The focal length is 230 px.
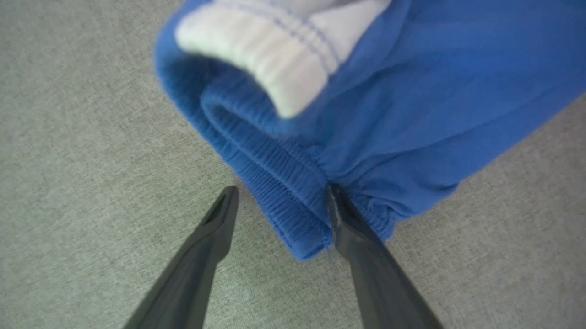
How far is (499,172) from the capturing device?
108 mm

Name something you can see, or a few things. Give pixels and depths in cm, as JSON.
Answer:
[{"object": "gathered waistband", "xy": [274, 183], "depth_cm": 9.9}]

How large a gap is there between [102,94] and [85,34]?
3.7cm

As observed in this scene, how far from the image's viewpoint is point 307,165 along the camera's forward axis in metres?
0.100

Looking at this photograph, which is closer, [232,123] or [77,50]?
[232,123]

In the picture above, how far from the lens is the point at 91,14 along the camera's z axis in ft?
0.384

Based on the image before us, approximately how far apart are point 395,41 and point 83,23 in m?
0.165

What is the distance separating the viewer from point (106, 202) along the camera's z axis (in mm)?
116

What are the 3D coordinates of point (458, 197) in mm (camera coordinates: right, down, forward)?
(83, 19, 109)

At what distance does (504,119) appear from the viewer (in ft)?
0.325

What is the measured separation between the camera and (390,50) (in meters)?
0.096

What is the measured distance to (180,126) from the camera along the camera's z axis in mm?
115

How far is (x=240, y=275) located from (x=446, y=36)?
0.149m

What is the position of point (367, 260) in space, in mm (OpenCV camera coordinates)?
(23, 30, 66)

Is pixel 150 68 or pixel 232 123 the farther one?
pixel 150 68

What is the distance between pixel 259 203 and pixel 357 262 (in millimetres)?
48

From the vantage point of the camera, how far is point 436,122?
9.7cm
